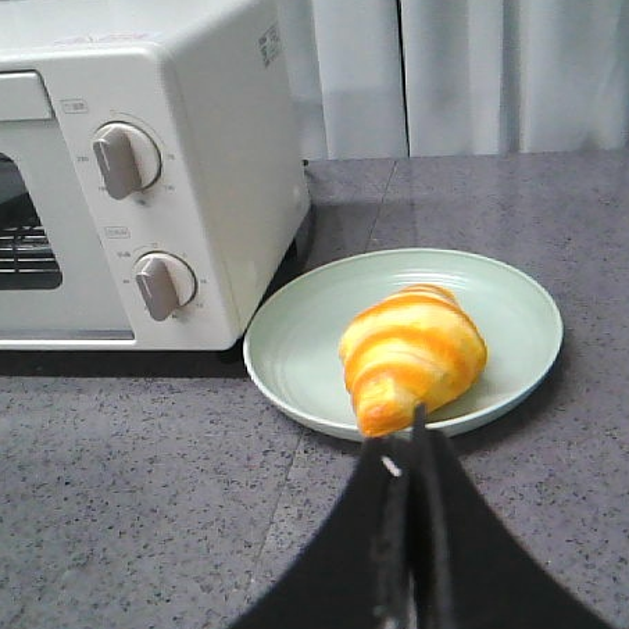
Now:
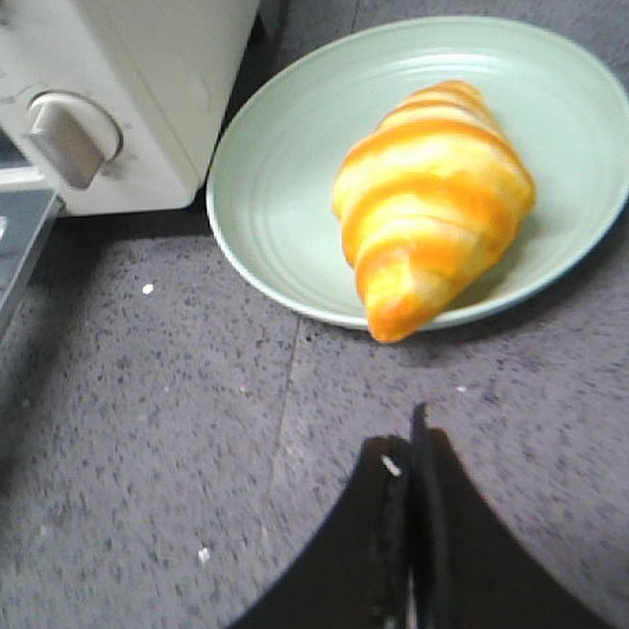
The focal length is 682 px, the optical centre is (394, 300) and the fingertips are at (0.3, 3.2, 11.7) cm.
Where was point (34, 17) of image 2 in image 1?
[165, 201]
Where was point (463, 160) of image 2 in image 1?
[437, 321]
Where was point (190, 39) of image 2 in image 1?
[254, 236]
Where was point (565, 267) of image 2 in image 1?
[506, 406]
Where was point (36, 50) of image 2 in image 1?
[158, 223]
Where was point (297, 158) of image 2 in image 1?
[313, 330]
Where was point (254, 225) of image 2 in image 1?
[274, 371]
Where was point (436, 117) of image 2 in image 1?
[420, 295]
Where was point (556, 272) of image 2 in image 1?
[498, 409]
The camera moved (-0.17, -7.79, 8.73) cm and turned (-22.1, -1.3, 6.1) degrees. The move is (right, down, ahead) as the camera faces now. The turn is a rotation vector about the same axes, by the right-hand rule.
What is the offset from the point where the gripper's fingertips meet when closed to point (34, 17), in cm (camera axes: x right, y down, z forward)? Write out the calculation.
Match in image 1: (165, 201)
Lens distortion: small
Corrected for the turn = (165, 201) rotated by (22.1, 1.3, -6.1) degrees = (126, -67)
Shift in x = 126 - 34 = 92 px
Pixels from centre = 126 - 394 = -268 px
Depth = (focal length * move right - pixels from centre * move ahead) / shift = (682 * (-0.17) - (-268) * 8.73) / 92 = (-115.94 - (-2339.64)) / 92 = 2223.7 / 92 = 24.2 cm
Right of the camera ~ -12.7 cm
Down from the camera ~ -9.9 cm
From the fingertips = (right, down, depth) - fingertips = (-12.7, -9.9, 24.2) - (0.3, 3.2, 11.7) = (-13.0, -13.1, 12.5) cm
Between the fingers? no
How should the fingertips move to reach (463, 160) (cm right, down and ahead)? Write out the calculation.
Match in image 1: (437, 321)
Lens distortion: small
Corrected for the turn = (437, 321) rotated by (22.1, 1.3, -6.1) degrees = (443, 41)
Shift in y = 41 - 160 = -119 px
Pixels from centre = 41 - 300 = -259 px
Depth = (focal length * move down - pixels from centre * move ahead) / shift = (682 * (-7.79) - (-259) * 8.73) / (-119) = (-5312.78 - (-2261.07)) / (-119) = -3051.71 / (-119) = 25.6 cm
Right of the camera = (x - centre x) * depth / focal length = (463 - 394) * 25.6 / 682 = 2.6 cm
Down from the camera = (y - centre y) * depth / focal length = (160 - 300) * 25.6 / 682 = -5.3 cm
From the fingertips = (right, down, depth) - fingertips = (2.6, -5.3, 25.6) - (0.3, 3.2, 11.7) = (2.3, -8.5, 13.9) cm
Between the fingers? no
